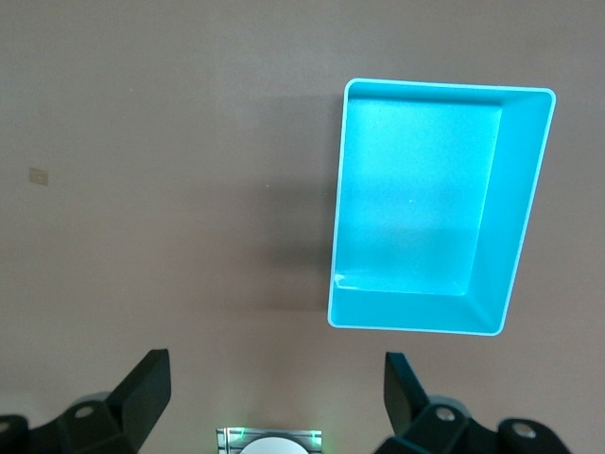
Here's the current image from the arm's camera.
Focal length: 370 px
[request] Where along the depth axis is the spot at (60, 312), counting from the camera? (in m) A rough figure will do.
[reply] It's roughly 0.62 m from the lens.
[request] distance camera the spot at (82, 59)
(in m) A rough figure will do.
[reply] 0.51 m from the camera.
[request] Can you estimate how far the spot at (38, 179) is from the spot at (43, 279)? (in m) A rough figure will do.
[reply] ~0.17 m
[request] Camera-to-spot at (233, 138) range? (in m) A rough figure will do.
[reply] 0.53 m, roughly.
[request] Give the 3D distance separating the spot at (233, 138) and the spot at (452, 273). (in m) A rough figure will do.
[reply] ~0.40 m
